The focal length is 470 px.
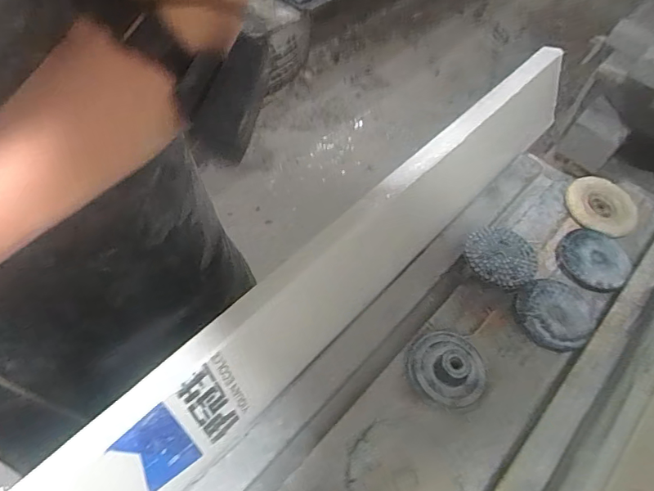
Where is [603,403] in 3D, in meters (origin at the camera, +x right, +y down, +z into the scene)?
(0.285, 0.162, 0.499)

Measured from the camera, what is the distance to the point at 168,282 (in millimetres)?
577

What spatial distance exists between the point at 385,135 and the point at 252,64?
53.05 inches

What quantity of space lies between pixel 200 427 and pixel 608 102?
1140mm

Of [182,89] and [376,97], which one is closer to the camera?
[182,89]

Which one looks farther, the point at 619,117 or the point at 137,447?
the point at 619,117

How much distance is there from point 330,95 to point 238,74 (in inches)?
58.19

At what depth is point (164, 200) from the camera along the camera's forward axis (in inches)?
19.49

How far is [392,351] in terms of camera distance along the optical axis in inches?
18.59

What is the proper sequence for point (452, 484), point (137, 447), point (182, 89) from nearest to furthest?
1. point (182, 89)
2. point (137, 447)
3. point (452, 484)

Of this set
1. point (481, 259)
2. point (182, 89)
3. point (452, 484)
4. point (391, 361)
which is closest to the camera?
point (182, 89)

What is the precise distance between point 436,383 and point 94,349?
15.71 inches

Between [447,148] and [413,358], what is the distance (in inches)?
8.92

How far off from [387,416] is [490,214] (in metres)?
0.282

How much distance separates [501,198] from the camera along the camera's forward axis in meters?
0.610

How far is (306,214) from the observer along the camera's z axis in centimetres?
138.7

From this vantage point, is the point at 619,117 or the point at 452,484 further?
the point at 619,117

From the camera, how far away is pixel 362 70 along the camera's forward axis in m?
1.723

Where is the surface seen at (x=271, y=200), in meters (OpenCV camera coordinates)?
(-0.168, -0.136, 1.404)

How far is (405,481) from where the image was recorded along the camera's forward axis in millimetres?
409

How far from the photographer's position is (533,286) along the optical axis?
500 mm

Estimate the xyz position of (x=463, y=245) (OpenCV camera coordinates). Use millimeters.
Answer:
(150, 0, 530)

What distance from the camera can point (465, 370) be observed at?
1.460ft
